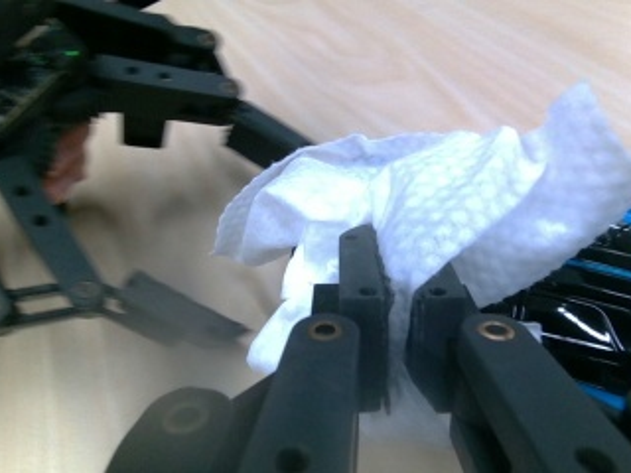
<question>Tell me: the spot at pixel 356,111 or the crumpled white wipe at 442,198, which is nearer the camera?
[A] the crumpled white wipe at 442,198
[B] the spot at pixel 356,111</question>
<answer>A</answer>
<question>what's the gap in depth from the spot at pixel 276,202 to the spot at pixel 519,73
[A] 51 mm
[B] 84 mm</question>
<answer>B</answer>
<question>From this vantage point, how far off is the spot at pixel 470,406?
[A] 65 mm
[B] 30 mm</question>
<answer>A</answer>
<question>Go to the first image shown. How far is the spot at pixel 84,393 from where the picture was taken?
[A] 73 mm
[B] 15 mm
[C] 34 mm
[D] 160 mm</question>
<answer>D</answer>
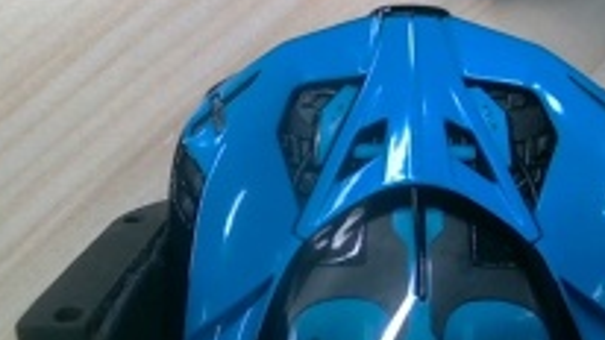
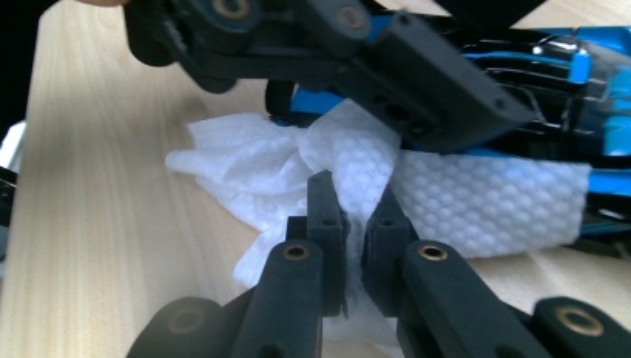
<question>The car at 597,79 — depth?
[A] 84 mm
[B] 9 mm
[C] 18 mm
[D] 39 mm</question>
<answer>A</answer>
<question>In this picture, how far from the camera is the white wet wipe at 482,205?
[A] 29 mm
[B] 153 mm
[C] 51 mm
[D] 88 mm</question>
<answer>D</answer>
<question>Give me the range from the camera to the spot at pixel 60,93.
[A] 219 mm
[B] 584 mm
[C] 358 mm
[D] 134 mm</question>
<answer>A</answer>
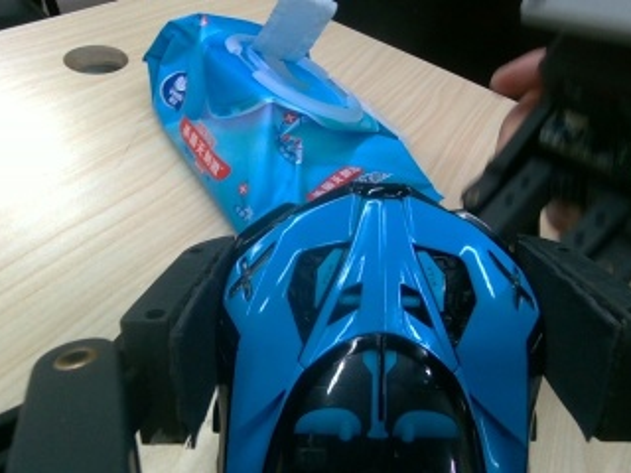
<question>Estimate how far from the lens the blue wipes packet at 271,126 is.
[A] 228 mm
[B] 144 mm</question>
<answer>A</answer>
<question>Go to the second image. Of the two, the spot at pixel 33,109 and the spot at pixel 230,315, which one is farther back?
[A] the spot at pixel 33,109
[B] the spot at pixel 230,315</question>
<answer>A</answer>
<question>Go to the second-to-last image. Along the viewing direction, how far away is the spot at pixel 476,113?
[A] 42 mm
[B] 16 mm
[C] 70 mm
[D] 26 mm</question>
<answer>C</answer>
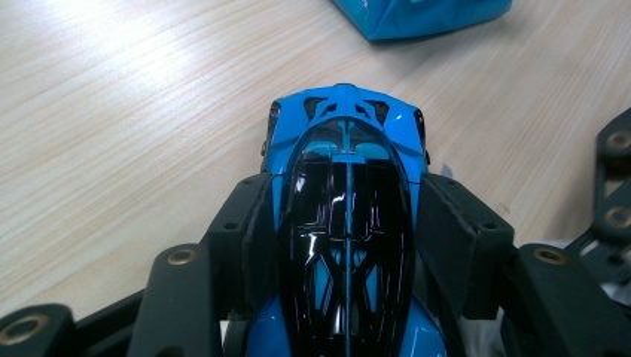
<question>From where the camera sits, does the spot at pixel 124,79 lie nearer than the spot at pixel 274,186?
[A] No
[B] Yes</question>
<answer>A</answer>
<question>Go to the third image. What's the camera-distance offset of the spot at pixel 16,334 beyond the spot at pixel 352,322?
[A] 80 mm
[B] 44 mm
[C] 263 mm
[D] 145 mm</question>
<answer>B</answer>
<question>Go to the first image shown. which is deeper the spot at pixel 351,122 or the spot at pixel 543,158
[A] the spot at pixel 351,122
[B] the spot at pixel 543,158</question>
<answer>A</answer>
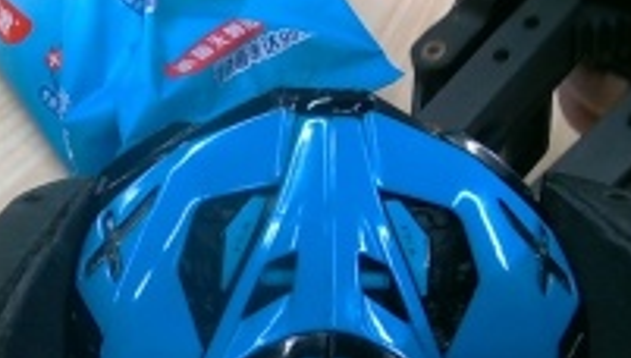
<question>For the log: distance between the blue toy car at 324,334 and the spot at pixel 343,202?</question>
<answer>15 mm.</answer>
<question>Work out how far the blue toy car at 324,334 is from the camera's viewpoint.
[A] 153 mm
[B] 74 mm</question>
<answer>B</answer>
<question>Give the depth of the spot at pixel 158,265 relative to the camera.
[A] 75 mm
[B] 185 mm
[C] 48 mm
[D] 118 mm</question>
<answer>A</answer>
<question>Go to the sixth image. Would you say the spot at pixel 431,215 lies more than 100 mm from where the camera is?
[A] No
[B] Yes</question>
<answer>A</answer>
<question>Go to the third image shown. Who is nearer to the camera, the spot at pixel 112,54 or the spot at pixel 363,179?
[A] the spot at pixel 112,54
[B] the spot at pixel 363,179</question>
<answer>B</answer>
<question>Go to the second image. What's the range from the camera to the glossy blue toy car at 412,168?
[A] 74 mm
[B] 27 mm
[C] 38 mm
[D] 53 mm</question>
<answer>A</answer>
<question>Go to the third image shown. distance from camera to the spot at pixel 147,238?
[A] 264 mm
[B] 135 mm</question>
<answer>B</answer>
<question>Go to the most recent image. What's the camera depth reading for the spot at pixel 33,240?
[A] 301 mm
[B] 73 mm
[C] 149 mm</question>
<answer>B</answer>
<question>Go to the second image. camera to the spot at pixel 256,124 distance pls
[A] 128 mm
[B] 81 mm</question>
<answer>B</answer>
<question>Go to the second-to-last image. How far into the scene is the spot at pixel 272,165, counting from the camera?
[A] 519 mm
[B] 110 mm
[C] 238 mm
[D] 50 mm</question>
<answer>B</answer>
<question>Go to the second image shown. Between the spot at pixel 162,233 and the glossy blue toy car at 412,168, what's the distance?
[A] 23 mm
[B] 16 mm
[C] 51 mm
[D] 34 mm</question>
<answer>D</answer>
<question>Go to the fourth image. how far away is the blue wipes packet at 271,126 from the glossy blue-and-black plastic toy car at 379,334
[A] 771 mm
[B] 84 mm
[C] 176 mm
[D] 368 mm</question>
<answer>C</answer>
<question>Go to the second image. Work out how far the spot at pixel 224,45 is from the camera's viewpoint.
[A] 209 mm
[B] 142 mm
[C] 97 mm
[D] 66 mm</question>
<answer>B</answer>
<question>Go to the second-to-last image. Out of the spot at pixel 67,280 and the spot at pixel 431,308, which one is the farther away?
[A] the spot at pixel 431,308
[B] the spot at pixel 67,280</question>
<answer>B</answer>
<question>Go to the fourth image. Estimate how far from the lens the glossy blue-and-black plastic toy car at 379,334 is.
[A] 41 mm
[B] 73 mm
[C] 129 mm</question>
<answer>B</answer>
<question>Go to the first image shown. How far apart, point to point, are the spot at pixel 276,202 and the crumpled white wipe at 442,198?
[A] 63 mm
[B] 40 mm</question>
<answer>B</answer>
